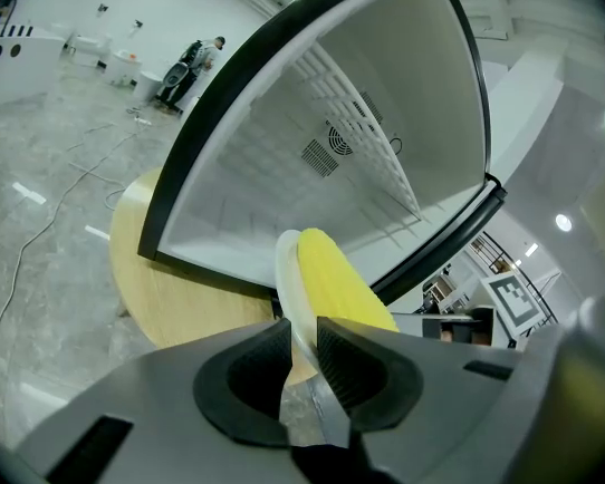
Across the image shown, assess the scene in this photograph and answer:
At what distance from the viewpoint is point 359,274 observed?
1.253 ft

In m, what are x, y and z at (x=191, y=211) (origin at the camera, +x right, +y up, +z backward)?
(-0.163, 0.044, -0.219)

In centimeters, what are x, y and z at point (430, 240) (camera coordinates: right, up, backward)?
(26.6, 0.2, -30.4)

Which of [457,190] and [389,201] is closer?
[457,190]

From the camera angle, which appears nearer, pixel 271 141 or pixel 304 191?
pixel 271 141

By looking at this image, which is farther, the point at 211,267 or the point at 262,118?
the point at 262,118

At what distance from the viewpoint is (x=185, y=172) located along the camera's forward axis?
4.55 inches

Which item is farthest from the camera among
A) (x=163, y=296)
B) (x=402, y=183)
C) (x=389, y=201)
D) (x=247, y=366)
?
(x=389, y=201)

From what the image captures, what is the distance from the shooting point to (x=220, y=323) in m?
0.205

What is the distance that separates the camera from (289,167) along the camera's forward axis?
345mm

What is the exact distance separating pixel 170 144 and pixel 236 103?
94.72 inches

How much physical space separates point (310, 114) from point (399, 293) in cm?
41.9

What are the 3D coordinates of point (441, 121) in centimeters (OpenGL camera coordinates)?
(26.1, 22.5, -21.9)

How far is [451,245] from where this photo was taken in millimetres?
283

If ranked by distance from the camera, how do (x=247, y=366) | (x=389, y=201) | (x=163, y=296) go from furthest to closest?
(x=389, y=201), (x=163, y=296), (x=247, y=366)

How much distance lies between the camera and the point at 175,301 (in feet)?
0.585

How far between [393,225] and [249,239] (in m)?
0.312

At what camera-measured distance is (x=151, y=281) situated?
0.167 metres

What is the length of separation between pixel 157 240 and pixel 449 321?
297mm

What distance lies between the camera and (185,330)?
16.5cm

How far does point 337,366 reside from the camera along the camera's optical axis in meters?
0.080

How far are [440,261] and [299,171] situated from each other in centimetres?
36.2

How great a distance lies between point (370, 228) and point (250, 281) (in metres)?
0.310
